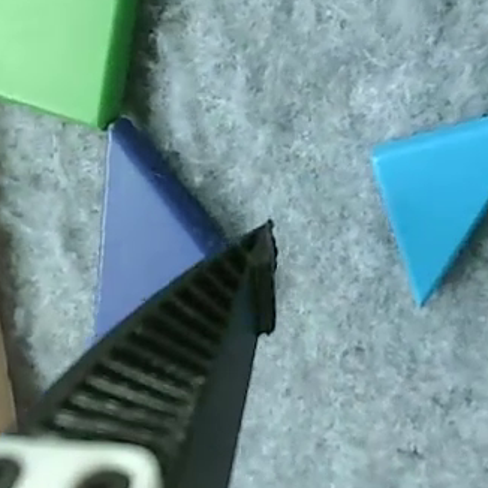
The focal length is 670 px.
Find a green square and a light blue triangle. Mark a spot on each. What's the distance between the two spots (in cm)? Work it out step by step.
Green square: pixel (45, 14), depth: about 12.8 cm
Light blue triangle: pixel (448, 187), depth: about 12.8 cm
Offset in the image plane: about 8.3 cm
Depth offset = 12.8 - 12.8 = 0.0 cm
Straight-line distance = sqrt(offset in the image plane^2 + depth offset^2) = sqrt(8.3^2 + 0.0^2) = 8.3 cm
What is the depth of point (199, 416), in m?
0.086
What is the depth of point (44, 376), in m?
0.165
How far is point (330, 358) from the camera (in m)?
0.152
